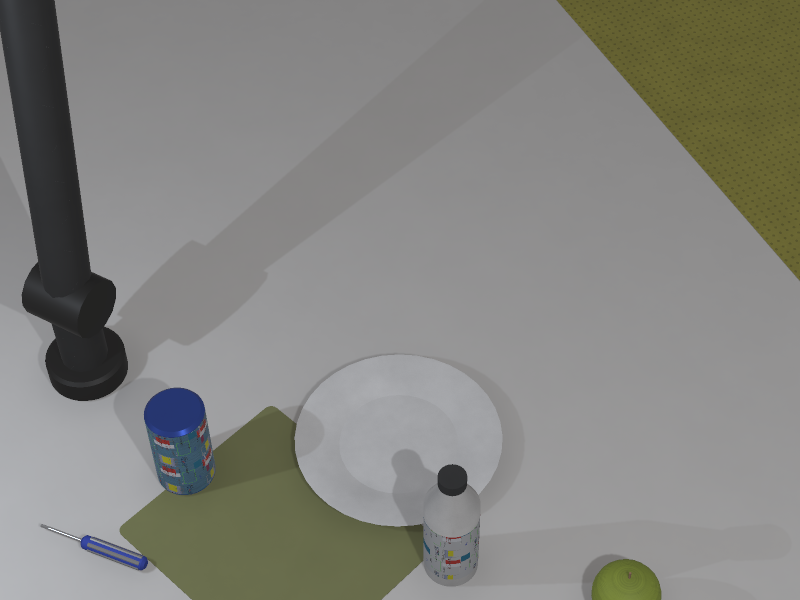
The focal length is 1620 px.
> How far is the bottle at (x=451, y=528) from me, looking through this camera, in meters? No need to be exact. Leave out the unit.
1.7
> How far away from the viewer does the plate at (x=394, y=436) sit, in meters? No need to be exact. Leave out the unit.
1.9
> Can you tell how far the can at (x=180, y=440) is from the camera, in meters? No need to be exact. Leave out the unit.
1.7
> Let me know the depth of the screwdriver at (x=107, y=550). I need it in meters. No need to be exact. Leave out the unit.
1.8
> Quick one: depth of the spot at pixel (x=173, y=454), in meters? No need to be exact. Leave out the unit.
1.8
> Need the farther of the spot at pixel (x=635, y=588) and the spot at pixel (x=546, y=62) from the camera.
spot at pixel (x=546, y=62)
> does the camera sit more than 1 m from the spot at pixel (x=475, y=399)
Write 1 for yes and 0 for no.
1
